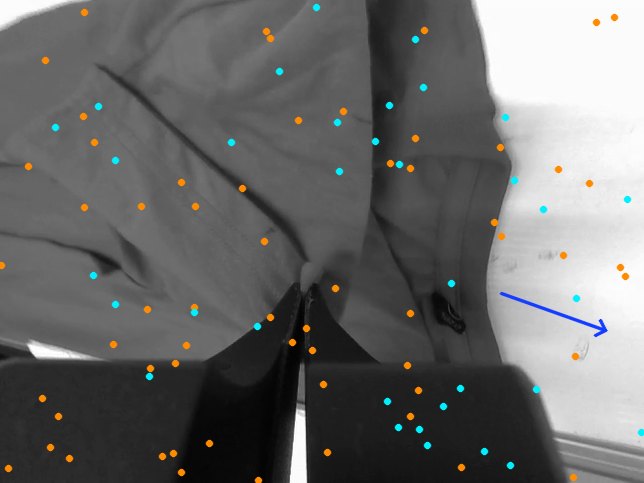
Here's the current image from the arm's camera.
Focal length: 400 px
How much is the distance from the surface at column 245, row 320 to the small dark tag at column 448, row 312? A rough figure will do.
114 millimetres
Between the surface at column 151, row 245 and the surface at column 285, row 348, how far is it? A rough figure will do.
165 millimetres
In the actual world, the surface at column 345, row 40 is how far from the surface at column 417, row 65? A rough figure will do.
27 millimetres
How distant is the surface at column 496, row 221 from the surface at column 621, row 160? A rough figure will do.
45 millimetres
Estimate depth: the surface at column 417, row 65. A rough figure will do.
140 millimetres
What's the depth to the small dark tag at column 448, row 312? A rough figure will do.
180 millimetres
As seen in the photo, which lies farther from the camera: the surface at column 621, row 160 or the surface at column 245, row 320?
the surface at column 245, row 320
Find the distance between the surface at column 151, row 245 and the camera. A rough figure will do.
223 millimetres
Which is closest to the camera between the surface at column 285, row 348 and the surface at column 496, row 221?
the surface at column 285, row 348
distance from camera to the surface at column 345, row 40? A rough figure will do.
139 millimetres
